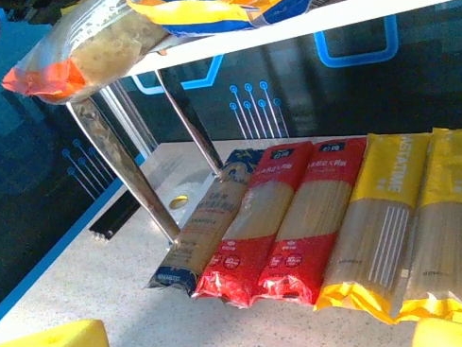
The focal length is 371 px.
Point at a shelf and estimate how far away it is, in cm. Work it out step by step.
Location: (347, 12)
Edges: (337, 3), (342, 26)
Span in pixels = sqrt((342 - 337)^2 + (26 - 3)^2) = 24 px
True span: about 1.4 cm
Depth = focal length * true span / span in pixels = 371 * 1.4 / 24 = 21.6 cm
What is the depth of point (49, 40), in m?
0.324
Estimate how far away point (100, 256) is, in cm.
72.3
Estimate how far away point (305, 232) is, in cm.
44.8
